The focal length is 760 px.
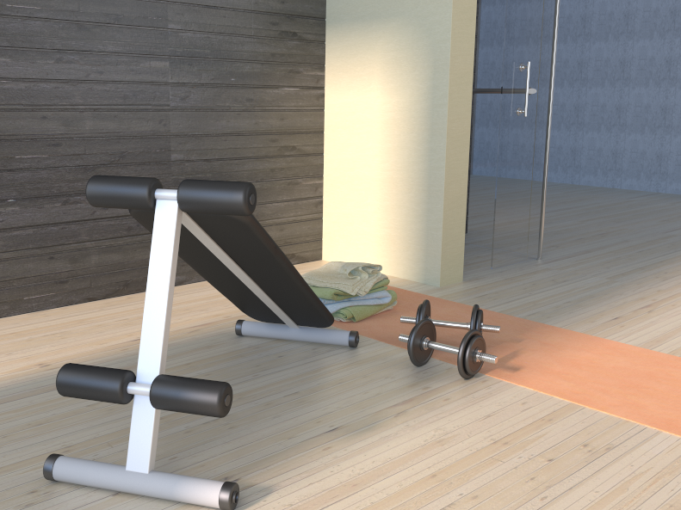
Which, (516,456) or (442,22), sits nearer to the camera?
(516,456)

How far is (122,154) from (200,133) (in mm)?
445

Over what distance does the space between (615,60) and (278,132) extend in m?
5.70

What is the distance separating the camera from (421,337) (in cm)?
275

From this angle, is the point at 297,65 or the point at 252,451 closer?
the point at 252,451

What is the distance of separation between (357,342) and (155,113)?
1.54 metres

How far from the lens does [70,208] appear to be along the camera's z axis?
3.39 m

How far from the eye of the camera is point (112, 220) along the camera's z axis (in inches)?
140

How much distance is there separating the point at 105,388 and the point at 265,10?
8.92 ft

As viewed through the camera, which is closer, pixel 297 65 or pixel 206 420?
pixel 206 420

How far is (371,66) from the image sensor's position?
410 cm

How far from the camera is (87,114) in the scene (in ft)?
11.1

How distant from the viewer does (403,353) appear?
291 cm

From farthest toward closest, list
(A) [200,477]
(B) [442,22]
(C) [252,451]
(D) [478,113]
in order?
(D) [478,113]
(B) [442,22]
(C) [252,451]
(A) [200,477]

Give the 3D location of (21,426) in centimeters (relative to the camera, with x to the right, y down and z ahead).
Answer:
(-93, 50, 220)

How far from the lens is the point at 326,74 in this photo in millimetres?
4343

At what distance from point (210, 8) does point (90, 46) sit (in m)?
0.69

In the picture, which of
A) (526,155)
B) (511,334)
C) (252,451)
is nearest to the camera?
(252,451)

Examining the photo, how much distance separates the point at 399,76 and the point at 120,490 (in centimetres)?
275

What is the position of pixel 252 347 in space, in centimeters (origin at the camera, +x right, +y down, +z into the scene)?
(-34, 36, 294)

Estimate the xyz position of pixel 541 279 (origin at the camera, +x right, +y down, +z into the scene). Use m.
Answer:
(1.09, 0.13, 4.17)

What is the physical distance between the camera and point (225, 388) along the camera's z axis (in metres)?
1.75

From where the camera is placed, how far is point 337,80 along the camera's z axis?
14.1ft
